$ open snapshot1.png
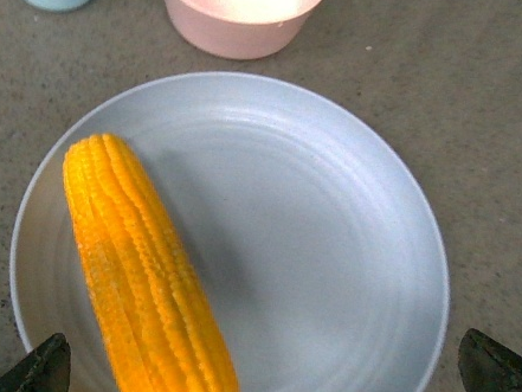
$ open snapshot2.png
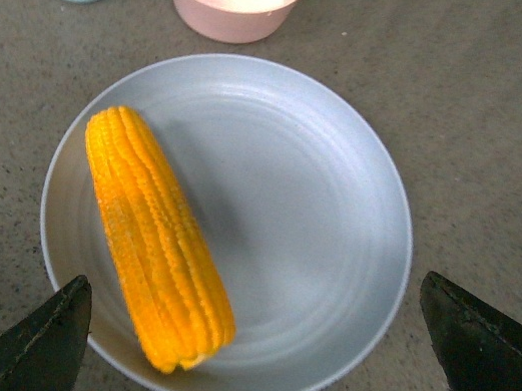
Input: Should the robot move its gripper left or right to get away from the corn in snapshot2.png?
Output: Right
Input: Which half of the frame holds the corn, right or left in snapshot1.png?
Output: Left
